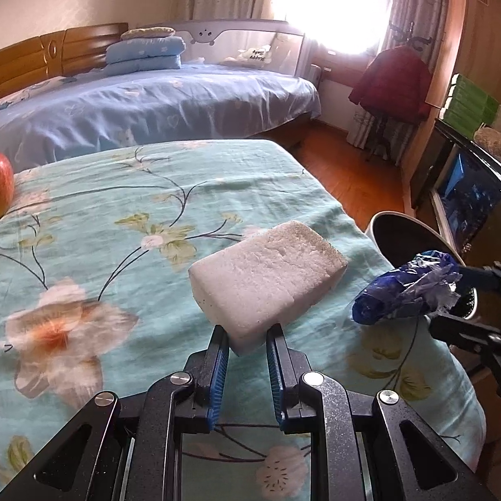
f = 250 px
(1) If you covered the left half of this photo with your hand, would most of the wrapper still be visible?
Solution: yes
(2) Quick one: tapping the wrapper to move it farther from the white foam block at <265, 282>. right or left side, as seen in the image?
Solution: left
